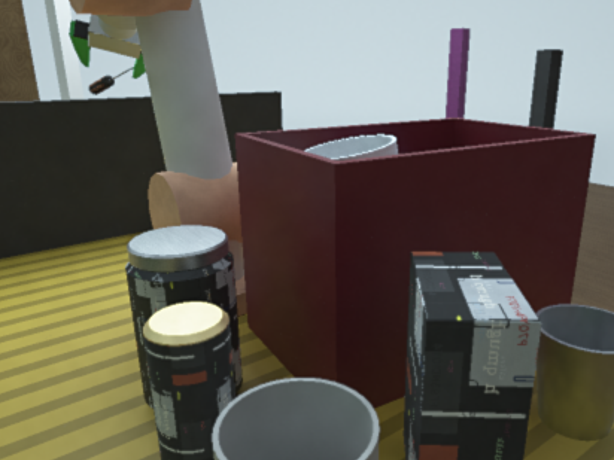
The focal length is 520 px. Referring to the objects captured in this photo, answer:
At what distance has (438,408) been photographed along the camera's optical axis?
28.4 cm

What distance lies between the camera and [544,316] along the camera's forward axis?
0.430 meters

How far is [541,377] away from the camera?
1.345ft

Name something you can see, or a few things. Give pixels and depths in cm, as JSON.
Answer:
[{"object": "box", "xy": [467, 399], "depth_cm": 28.0}, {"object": "can", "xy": [190, 396], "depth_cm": 32.3}, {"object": "cup", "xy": [584, 375], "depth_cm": 37.5}]

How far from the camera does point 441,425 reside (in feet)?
0.941

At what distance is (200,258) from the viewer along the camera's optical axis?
16.30 inches

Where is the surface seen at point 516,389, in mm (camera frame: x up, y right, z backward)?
(-87, 114, -275)

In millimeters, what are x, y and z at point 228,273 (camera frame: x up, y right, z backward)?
(-37, -64, -438)

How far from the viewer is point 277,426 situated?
12.63 inches

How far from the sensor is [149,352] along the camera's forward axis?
1.060 feet

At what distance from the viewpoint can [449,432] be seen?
0.945ft
